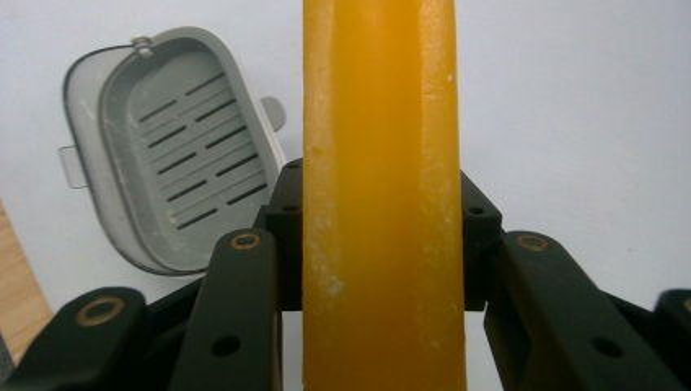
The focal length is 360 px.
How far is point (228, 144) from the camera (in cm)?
18.5
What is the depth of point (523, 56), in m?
0.248
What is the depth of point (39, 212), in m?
0.209
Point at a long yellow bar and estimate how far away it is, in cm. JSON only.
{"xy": [382, 285], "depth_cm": 6.8}
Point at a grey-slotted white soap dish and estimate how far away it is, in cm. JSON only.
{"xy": [176, 158], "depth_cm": 19.0}
